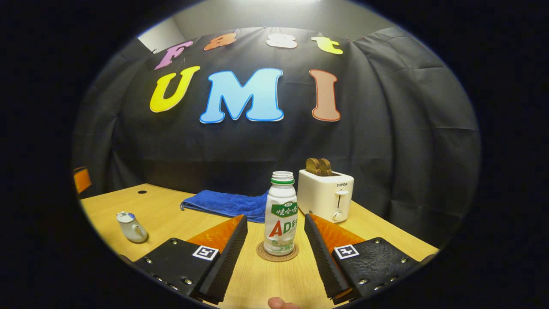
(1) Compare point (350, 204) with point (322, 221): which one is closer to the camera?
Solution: point (322, 221)
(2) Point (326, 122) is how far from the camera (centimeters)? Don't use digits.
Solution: fifty-five centimetres
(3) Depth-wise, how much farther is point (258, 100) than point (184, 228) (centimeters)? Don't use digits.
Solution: twenty-five centimetres
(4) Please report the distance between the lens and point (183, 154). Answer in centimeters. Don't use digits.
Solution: fifty-three centimetres
